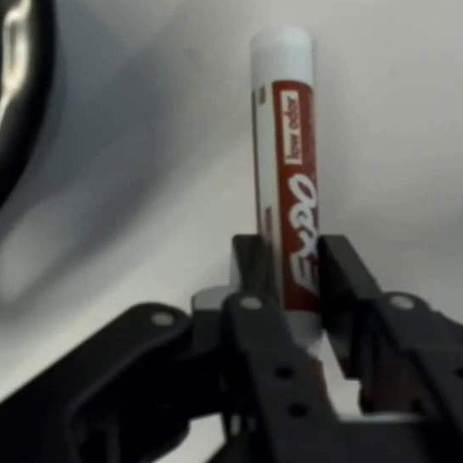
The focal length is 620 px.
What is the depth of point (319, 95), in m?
0.194
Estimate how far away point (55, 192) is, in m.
0.189
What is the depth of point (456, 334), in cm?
12.3
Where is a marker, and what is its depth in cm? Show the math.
Position in the image: (285, 146)
Endpoints: (281, 33), (291, 321)
Apparent size = sqrt((291 - 281)^2 + (321 - 33)^2) = 288 px
Physical size: about 8.2 cm
Distance = focal length * physical size / apparent size = 620 * 8.2 / 288 = 17.7 cm
